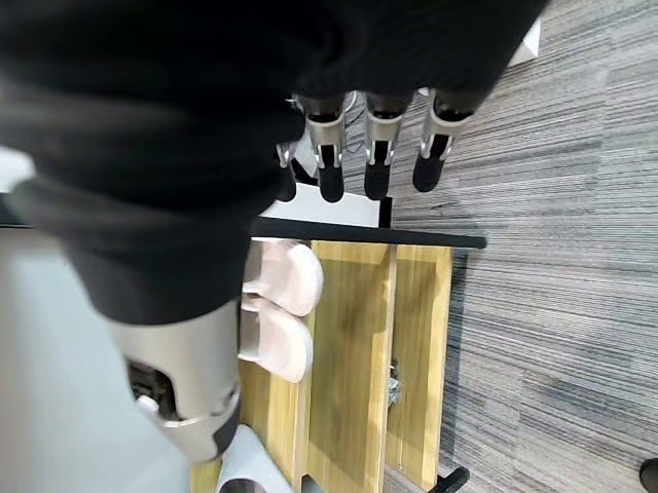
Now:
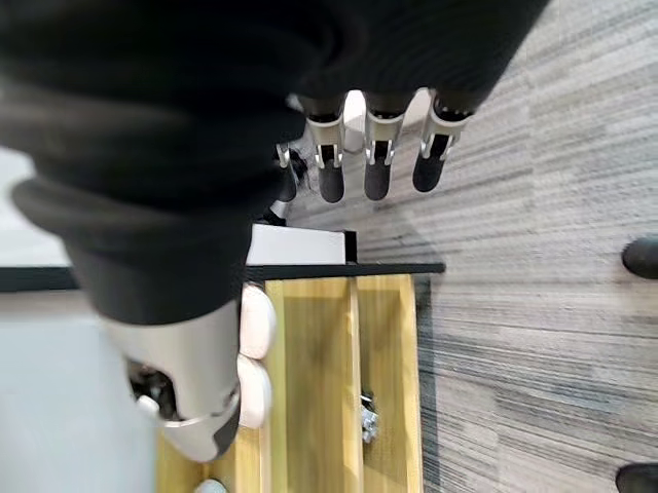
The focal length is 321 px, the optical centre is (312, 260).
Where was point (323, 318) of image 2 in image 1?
[356, 285]
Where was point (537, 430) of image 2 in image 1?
[563, 415]
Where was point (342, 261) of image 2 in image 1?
[375, 228]
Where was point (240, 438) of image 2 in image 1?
[270, 391]
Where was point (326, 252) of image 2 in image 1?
[361, 217]
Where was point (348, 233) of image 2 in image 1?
[383, 199]
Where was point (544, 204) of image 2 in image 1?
[608, 183]
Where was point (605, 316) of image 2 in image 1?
[655, 309]
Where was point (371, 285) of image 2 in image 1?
[406, 254]
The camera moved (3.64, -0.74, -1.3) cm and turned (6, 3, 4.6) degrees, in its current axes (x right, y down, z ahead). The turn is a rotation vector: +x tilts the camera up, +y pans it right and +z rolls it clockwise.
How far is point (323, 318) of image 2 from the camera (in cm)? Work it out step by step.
In image 1: (356, 285)
Lens distortion: small
Corrected for the turn = (356, 285) rotated by (-6, -3, -4.6) degrees = (343, 316)
Disparity in x = 343 − 323 = 20 px
Pixels from centre = 343 − 312 = 31 px
Depth = (focal length × move right − pixels from centre × move ahead) / disparity = (321 × 3.64 − 31 × (-1.3)) / 20 = (1168.44 − (-40.3)) / 20 = 1208.74 / 20 = 60.4 cm
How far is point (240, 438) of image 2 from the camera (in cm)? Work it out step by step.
In image 1: (270, 391)
Lens distortion: small
Corrected for the turn = (270, 391) rotated by (-6, -3, -4.6) degrees = (263, 437)
Disparity in x = 263 − 240 = 23 px
Pixels from centre = 263 − 312 = -49 px
Depth = (focal length × move right − pixels from centre × move ahead) / disparity = (321 × 3.64 − (-49) × (-1.3)) / 23 = (1168.44 − 63.7) / 23 = 1104.74 / 23 = 48.0 cm
